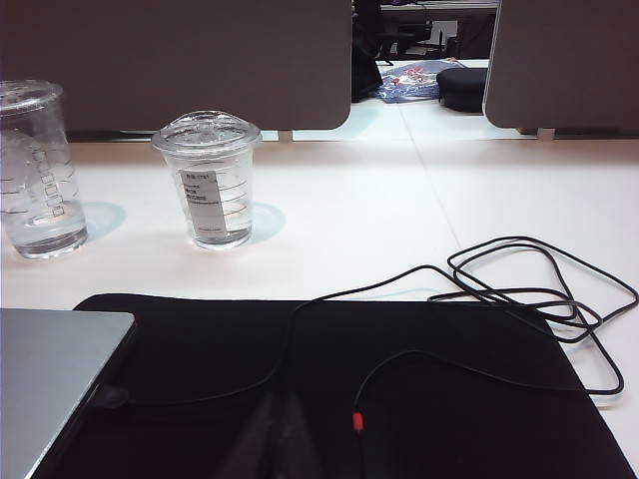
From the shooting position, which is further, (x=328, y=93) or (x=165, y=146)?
(x=328, y=93)

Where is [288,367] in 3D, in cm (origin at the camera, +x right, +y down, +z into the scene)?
(-2.4, 8.5, 29.6)

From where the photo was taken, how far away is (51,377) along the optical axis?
269 millimetres

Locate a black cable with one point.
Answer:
(519, 289)

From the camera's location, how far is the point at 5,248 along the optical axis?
446 millimetres

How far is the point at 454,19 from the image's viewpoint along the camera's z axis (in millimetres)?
3422

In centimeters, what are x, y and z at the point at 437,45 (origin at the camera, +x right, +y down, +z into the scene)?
(94.8, -162.4, 384.1)

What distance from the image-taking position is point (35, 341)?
296mm

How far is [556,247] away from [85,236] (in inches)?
18.18

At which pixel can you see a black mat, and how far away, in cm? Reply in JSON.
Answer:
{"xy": [399, 390], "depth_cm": 27.9}

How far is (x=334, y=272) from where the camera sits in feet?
1.320

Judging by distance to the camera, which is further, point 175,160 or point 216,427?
point 175,160

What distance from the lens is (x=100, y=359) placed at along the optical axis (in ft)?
0.923

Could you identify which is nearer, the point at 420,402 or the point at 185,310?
the point at 420,402

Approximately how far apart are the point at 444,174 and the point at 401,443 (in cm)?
41.9

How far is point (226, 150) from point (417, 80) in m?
0.697

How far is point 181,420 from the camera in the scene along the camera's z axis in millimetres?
262

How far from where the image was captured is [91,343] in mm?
294

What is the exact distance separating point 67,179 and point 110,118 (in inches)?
12.32
